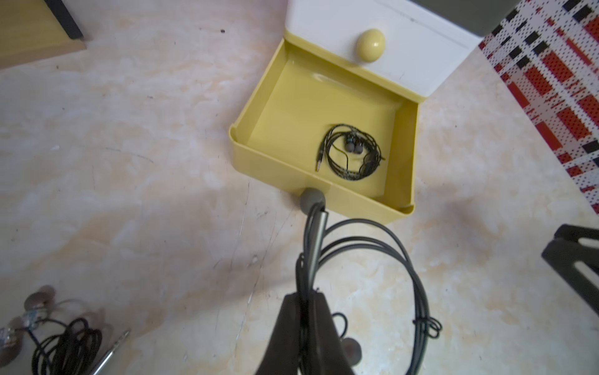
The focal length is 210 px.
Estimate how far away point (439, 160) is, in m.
0.336
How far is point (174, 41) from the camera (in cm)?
29.4
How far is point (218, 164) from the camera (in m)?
0.243
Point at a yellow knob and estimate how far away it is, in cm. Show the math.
Location: (371, 41)
Opposite edges: (360, 36), (382, 54)
Apparent span = √((382 - 360)² + (54 - 36)²) = 28 px
True span ≈ 2.9 cm
Distance from the camera = focal length × true span / apparent span = 210 × 2.9 / 28 = 21.8 cm
